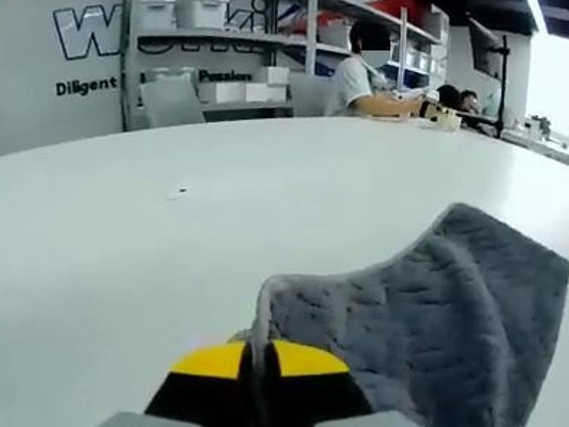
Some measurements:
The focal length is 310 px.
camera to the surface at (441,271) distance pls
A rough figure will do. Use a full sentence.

Seen from the camera, the surface at (441,271) lies at a depth of 23cm.

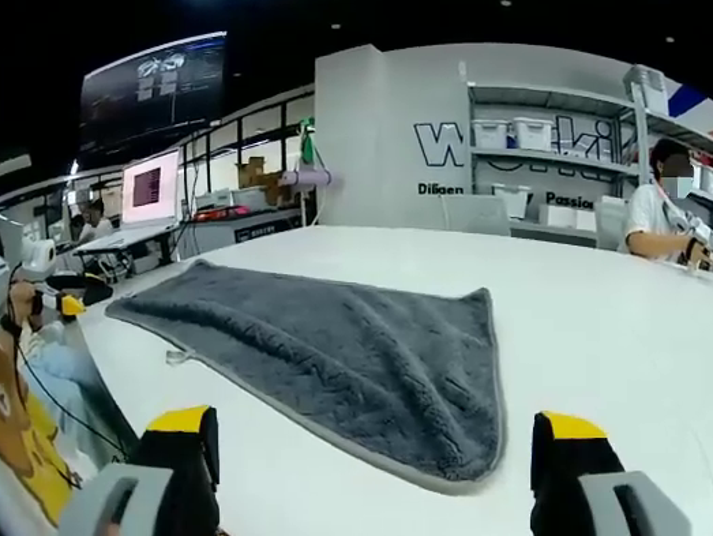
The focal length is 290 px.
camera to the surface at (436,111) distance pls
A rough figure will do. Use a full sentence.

Seen from the camera, the surface at (436,111) lies at a depth of 241cm.

